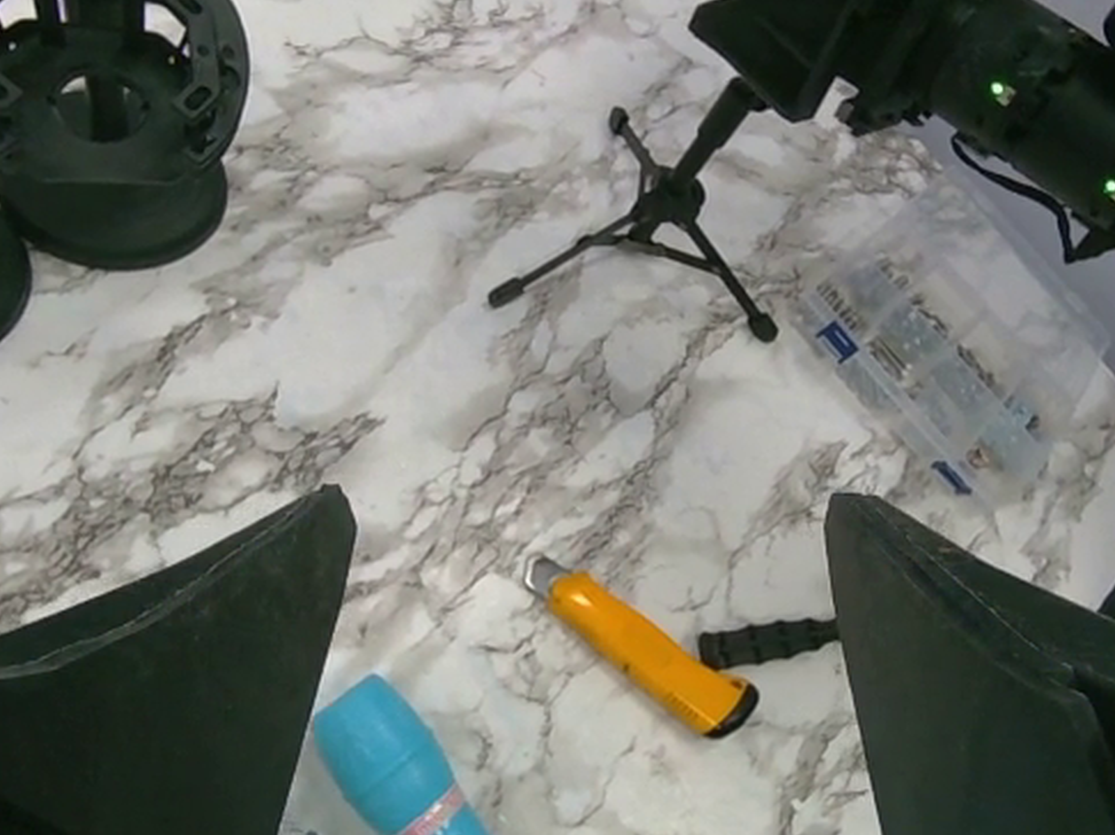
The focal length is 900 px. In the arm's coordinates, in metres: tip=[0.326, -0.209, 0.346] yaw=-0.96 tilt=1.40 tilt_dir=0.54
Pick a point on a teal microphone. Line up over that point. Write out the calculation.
Teal microphone: pixel (409, 797)
Where the gripper would land: (362, 756)
Gap right in the image ≈ 0.023 m
Gap up in the image ≈ -0.015 m
Image right, in the arm's axes = (cos(yaw), sin(yaw)) = (cos(-0.96), sin(-0.96)) = (0.574, -0.819)
Image up, in the arm's axes = (-sin(yaw), cos(yaw)) = (0.819, 0.574)
Move = gap right * image right + gap up * image up = 0.023 * (0.574, -0.819) + (-0.015) * (0.819, 0.574) = (0.001, -0.027) m
Target = tip + move = (0.326, -0.209) + (0.001, -0.027) = (0.327, -0.236) m
Length of the move = sqrt(0.001^2 + (-0.027)^2) = 0.027 m
Lined up before moving (within 0.02 m)? 0.027 >= 0.02, so no
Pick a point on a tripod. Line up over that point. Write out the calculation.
Tripod: pixel (661, 212)
Where the gripper would land: (362, 756)
Gap right in the image ≈ 0.131 m
Gap up in the image ≈ 0.320 m
Image right, in the arm's axes = (cos(yaw), sin(yaw)) = (cos(-0.96), sin(-0.96)) = (0.574, -0.819)
Image up, in the arm's axes = (-sin(yaw), cos(yaw)) = (0.819, 0.574)
Move = gap right * image right + gap up * image up = 0.131 * (0.574, -0.819) + 0.320 * (0.819, 0.574) = (0.337, 0.076) m
Target = tip + move = (0.326, -0.209) + (0.337, 0.076) = (0.663, -0.133) m
Length of the move = sqrt(0.337^2 + 0.076^2) = 0.345 m
Lined up before moving (within 0.02 m)? 0.345 >= 0.02, so no
